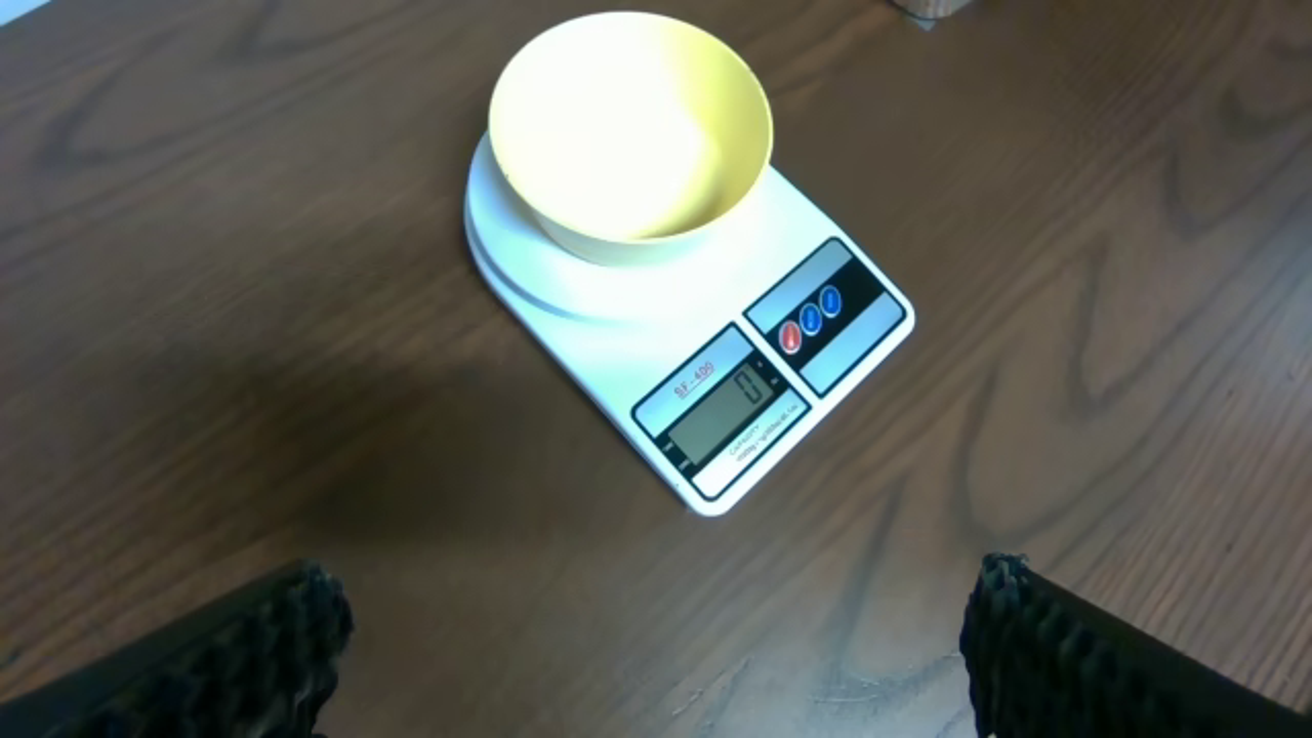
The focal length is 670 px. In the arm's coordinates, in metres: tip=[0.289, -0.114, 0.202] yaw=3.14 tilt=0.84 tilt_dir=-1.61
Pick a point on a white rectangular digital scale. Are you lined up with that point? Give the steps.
White rectangular digital scale: at (718, 345)
Going straight down, the gripper lands at: (635, 628)
Gap right in the picture ≈ 0.036 m
Gap up in the picture ≈ 0.124 m
Picture right, in the arm's axes = (cos(yaw), sin(yaw)) = (cos(3.14), sin(3.14)) = (-1.000, 0.002)
Picture up, in the arm's axes = (-sin(yaw), cos(yaw)) = (-0.002, -1.000)
Move = gap right * picture right + gap up * picture up = 0.036 * (-1.000, 0.002) + 0.124 * (-0.002, -1.000) = (-0.036, -0.124) m
Goal = tip + move = (0.289, -0.114) + (-0.036, -0.124) = (0.253, -0.238) m
Distance to move = sqrt((-0.036)^2 + (-0.124)^2) = 0.129 m
Lined up (within 0.02 m)? 0.129 >= 0.02, so no
